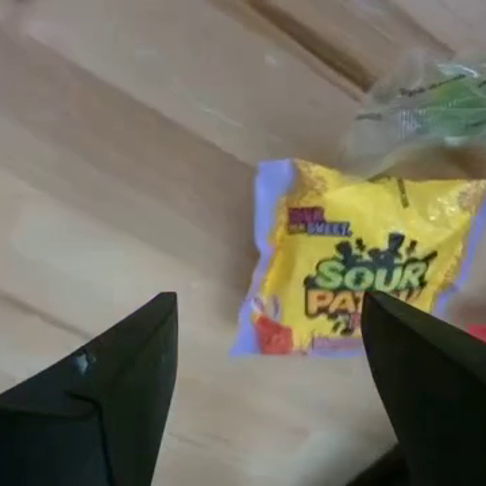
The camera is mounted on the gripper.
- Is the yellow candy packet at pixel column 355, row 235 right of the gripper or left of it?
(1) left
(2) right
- 2
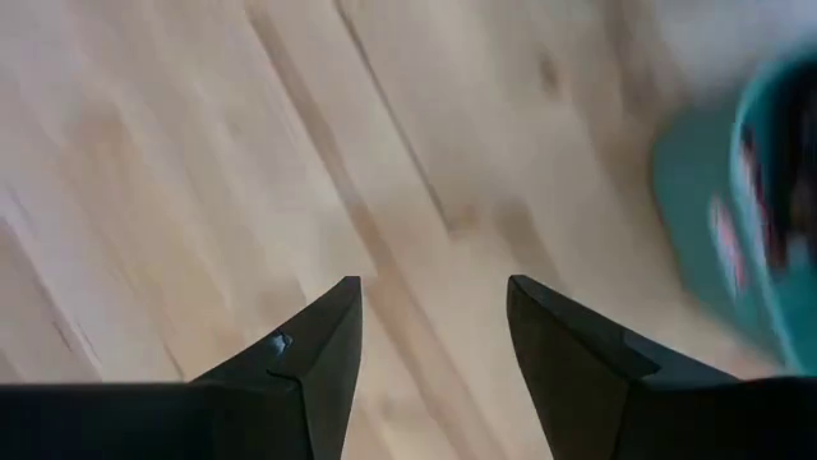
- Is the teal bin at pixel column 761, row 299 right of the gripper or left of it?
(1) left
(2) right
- 2
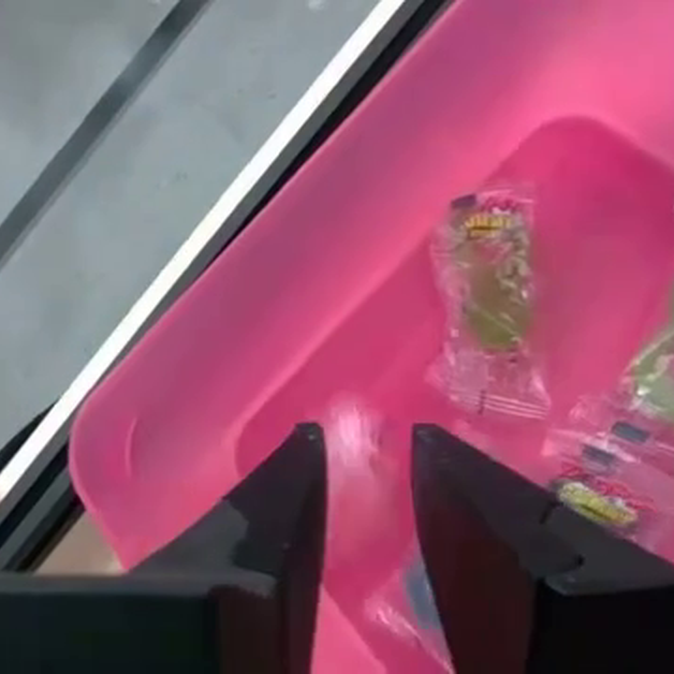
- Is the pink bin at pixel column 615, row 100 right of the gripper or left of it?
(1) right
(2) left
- 1
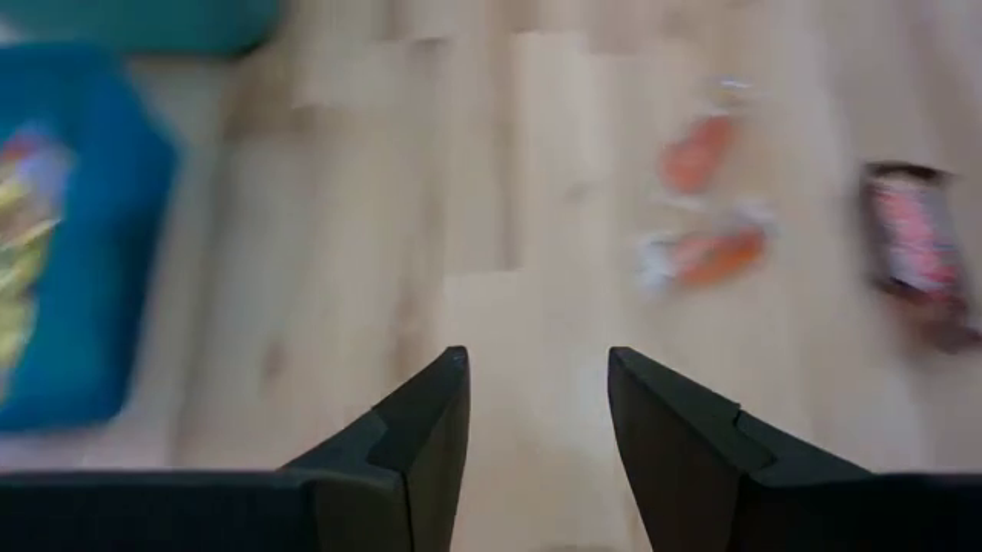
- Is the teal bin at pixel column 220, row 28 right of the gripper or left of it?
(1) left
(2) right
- 1
